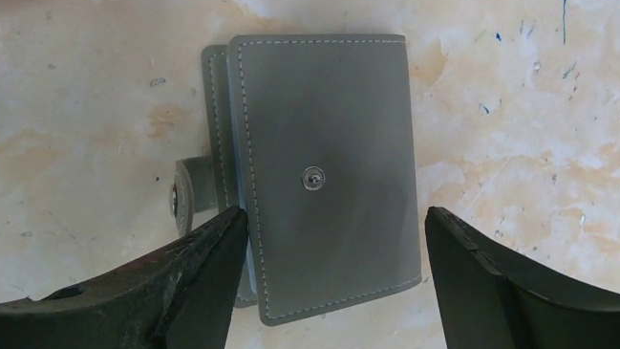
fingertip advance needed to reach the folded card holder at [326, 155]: 0.018 m
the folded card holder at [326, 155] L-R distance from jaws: left 0.004 m
